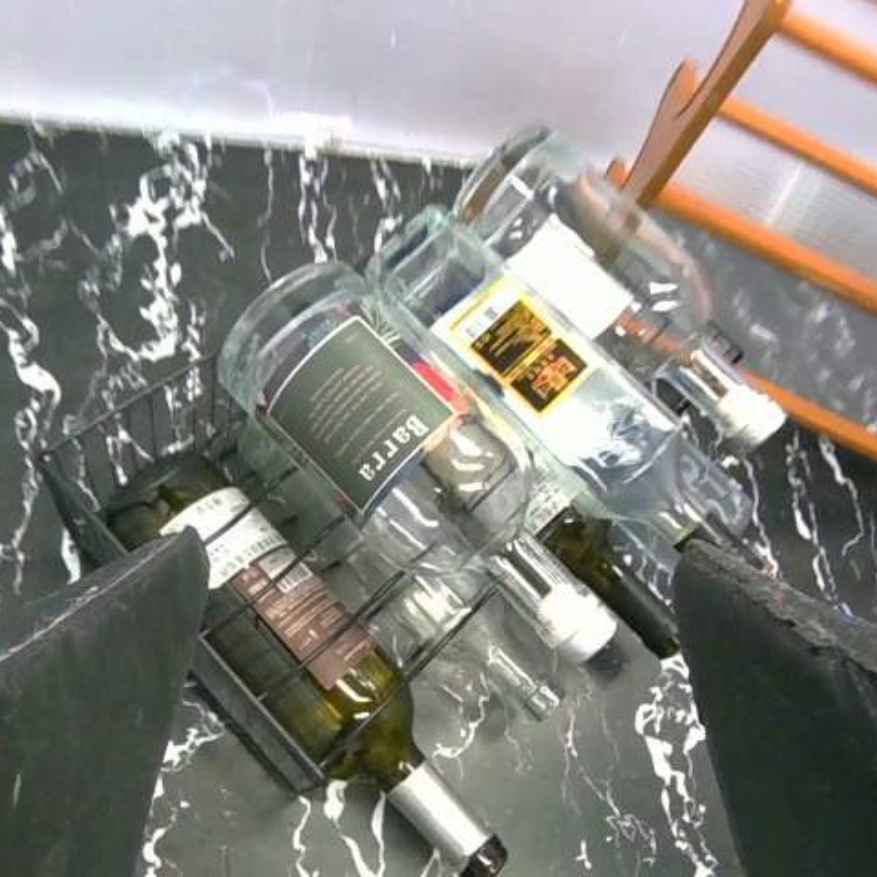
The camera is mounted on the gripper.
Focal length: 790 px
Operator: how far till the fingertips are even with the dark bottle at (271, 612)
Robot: 11.8 centimeters
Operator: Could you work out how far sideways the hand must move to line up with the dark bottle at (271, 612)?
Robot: left by 9.0 centimeters
